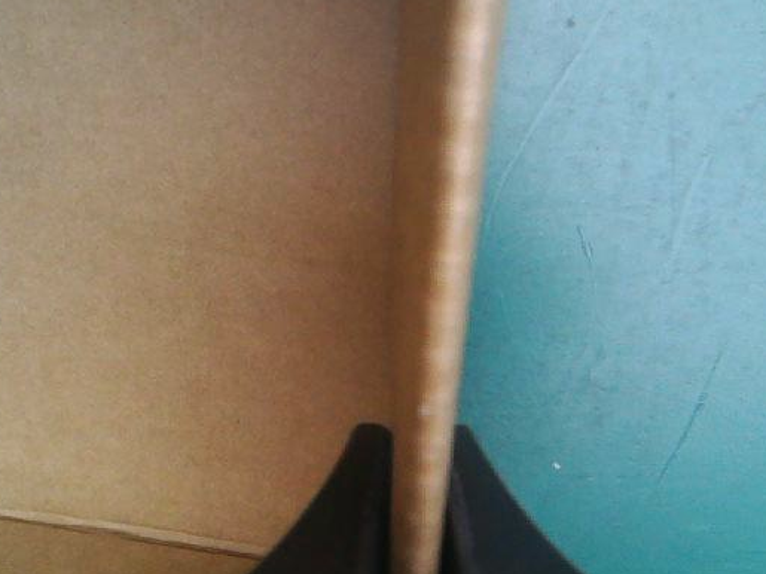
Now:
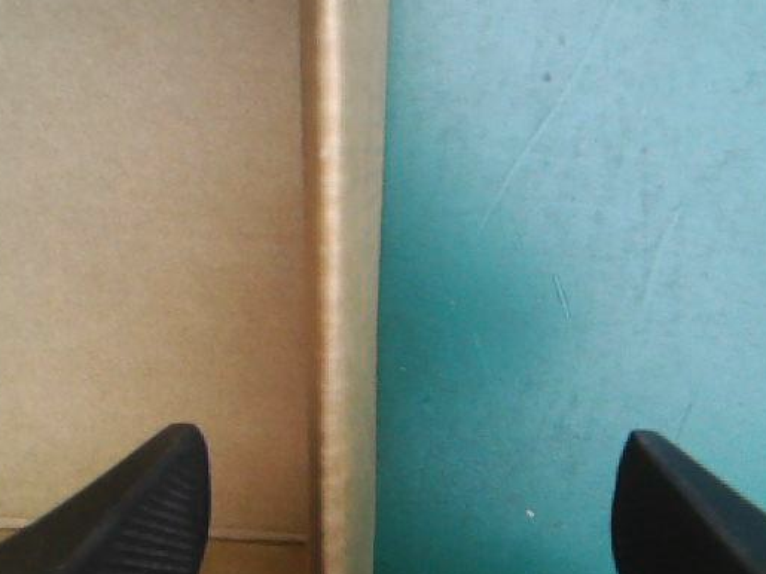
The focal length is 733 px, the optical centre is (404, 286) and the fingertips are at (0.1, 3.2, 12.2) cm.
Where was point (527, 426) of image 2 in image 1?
[552, 379]
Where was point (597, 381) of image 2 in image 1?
[623, 333]
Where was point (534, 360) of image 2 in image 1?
[559, 313]
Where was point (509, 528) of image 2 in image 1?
[534, 481]
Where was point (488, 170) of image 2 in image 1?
[510, 120]
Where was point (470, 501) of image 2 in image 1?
[495, 454]
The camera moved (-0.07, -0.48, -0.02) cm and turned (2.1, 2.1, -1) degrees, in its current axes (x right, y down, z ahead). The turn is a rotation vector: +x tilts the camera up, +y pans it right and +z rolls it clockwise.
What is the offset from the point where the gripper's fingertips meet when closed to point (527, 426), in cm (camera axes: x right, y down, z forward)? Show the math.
Match in image 1: (552, 379)
Lens distortion: small, but there's too little parallax to triangulate reliably
Depth by eye ≈ 20.3 cm
Right of the camera = (x - centre x) · depth / focal length = (527 - 404) · 20.3 / 733 = 3.4 cm
Down from the camera = (y - centre y) · depth / focal length = (426 - 286) · 20.3 / 733 = 3.9 cm
From the fingertips = (right, down, depth) - fingertips = (3.4, 3.9, 20.3) - (0.1, 3.2, 12.2) = (3.3, 0.7, 8.1) cm
Between the fingers? no
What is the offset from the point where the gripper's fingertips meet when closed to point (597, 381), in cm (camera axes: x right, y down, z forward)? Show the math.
Match in image 1: (623, 333)
Lens distortion: small
Corrected for the turn = (623, 333) rotated by (-2.1, -2.1, 1) degrees = (594, 363)
Parallax in y = 363 - 381 = -18 px
Pixels from centre = 363 - 286 = 77 px
Depth = (focal length · move down - pixels from centre · move ahead) / parallax = (733 · (-0.48) - 77 · (-0.02)) / (-18) = (-351.84 - (-1.54)) / (-18) = -350.3 / (-18) = 19.5 cm
Right of the camera = (x - centre x) · depth / focal length = (597 - 404) · 19.5 / 733 = 5.1 cm
Down from the camera = (y - centre y) · depth / focal length = (381 - 286) · 19.5 / 733 = 2.5 cm
From the fingertips = (right, down, depth) - fingertips = (5.1, 2.5, 19.5) - (0.1, 3.2, 12.2) = (5.0, -0.7, 7.3) cm
Between the fingers? no
